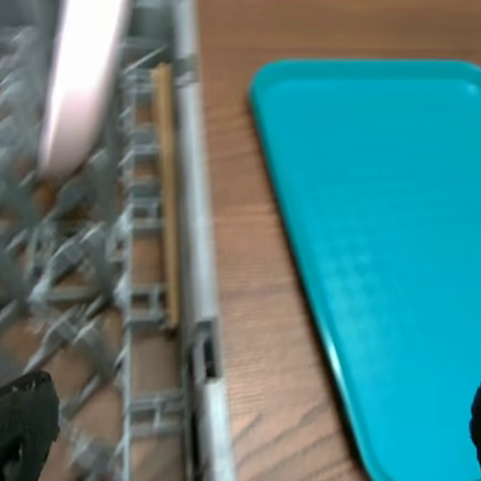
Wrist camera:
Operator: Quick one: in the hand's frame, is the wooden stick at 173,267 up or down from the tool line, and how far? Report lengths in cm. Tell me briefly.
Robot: Shift 7.3 cm down.
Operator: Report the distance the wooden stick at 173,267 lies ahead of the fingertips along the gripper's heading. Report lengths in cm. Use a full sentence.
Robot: The approach-axis offset between the TCP and the wooden stick at 173,267 is 18.5 cm.
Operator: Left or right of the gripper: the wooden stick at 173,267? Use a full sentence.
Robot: In the photo, the wooden stick at 173,267 is found to the left of the gripper.
